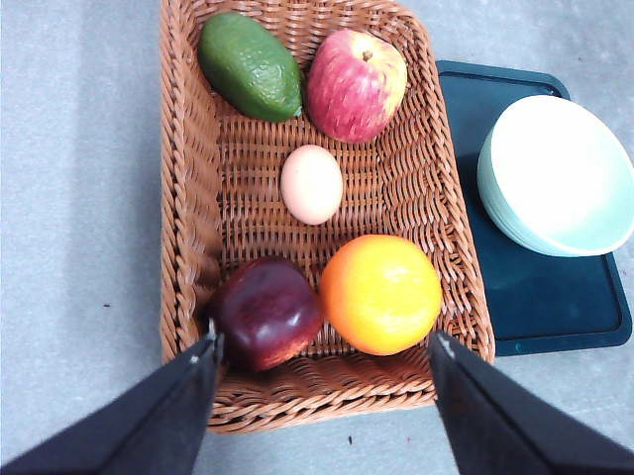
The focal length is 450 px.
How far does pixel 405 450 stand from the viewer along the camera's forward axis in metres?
0.314

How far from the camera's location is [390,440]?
12.34 inches

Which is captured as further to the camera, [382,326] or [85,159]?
[85,159]

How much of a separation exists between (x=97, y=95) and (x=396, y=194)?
0.766ft

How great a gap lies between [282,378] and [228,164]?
0.157 metres

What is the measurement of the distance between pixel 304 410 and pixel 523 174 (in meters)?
0.293

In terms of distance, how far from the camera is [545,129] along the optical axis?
1.313ft

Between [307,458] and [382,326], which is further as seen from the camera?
[307,458]

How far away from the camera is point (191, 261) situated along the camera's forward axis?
256mm

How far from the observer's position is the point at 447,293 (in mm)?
306

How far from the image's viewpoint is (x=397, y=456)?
312mm

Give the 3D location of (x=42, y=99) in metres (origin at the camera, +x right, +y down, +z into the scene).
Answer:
(-0.202, -0.097, 0.318)

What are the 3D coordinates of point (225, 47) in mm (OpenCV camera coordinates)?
(-69, -126, 301)

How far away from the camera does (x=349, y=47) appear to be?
30.8 centimetres

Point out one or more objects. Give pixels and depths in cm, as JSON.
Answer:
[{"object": "red apple", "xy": [356, 83], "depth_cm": 30.2}, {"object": "avocado", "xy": [250, 66], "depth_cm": 30.2}, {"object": "egg", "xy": [312, 184], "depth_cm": 30.4}, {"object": "orange", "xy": [381, 293], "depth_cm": 26.7}, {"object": "dark plum", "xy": [265, 312], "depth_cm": 24.4}]

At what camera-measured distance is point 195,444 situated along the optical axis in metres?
0.106

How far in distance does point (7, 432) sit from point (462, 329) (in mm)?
277

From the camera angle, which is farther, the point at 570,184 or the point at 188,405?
the point at 570,184
